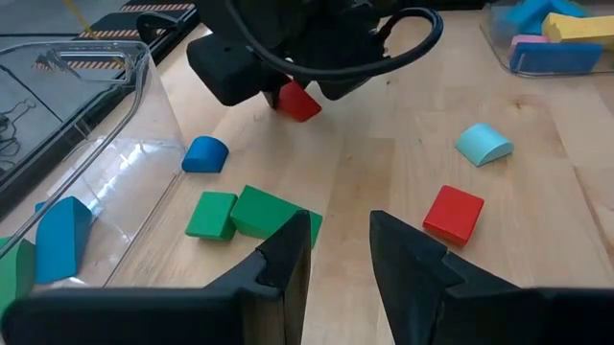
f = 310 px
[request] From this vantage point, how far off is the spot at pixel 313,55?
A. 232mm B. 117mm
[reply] A. 232mm
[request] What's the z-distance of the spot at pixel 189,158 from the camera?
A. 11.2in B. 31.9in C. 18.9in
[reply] A. 11.2in
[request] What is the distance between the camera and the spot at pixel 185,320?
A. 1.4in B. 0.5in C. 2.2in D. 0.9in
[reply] A. 1.4in
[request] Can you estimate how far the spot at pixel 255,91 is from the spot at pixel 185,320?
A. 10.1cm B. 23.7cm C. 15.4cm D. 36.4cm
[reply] B. 23.7cm
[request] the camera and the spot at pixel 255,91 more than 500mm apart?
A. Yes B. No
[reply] B. No
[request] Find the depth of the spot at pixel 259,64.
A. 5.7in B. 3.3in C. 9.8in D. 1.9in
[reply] C. 9.8in
